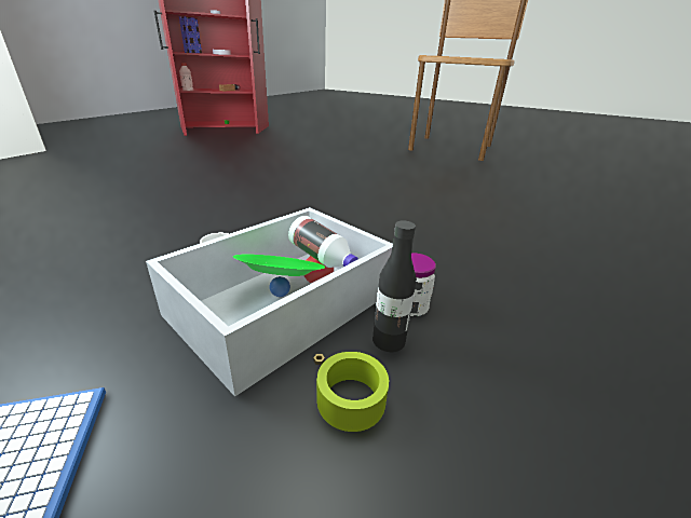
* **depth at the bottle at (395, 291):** 21.7 inches
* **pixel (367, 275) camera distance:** 26.4 inches
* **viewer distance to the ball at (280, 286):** 27.9 inches
